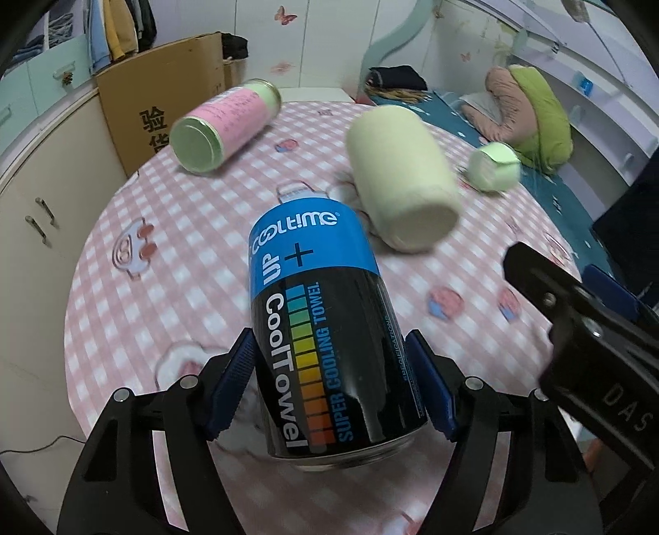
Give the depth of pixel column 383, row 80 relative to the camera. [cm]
109.8
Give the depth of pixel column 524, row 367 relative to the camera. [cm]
14.2
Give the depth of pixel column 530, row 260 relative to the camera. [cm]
7.8
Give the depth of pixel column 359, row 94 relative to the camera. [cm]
134.1
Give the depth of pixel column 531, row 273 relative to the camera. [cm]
7.5
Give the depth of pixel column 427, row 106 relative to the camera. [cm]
120.5
